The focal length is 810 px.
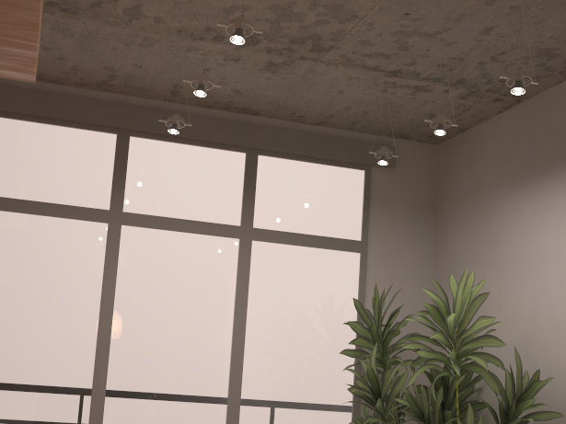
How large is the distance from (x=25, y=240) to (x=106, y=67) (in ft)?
4.50

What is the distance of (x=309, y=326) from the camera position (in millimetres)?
6364

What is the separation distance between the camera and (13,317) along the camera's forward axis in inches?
223

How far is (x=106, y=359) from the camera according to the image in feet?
19.1

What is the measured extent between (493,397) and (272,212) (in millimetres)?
2153

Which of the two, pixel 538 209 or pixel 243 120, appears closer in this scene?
pixel 538 209

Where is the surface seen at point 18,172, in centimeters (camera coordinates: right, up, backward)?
(-193, 29, -586)

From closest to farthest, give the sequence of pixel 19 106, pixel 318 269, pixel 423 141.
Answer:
pixel 19 106, pixel 318 269, pixel 423 141

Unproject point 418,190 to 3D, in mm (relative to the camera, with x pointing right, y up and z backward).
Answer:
(1127, 173, -6879)

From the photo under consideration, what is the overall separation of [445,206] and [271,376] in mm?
2007

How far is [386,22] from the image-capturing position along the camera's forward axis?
4.75 m

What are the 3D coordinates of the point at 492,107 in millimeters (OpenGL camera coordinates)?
(1516, 755, -6025)

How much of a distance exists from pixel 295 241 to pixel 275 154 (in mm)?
709

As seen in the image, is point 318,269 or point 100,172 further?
point 318,269

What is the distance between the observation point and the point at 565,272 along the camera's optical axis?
5.17 m

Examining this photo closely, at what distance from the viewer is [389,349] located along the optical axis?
6089mm

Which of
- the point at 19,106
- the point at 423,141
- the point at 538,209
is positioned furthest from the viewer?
the point at 423,141

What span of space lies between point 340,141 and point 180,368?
2.24m

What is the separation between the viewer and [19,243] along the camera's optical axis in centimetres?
578

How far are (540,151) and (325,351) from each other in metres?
2.20

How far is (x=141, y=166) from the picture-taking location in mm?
6158

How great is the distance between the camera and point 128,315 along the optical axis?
593 centimetres

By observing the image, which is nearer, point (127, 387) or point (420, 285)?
point (127, 387)
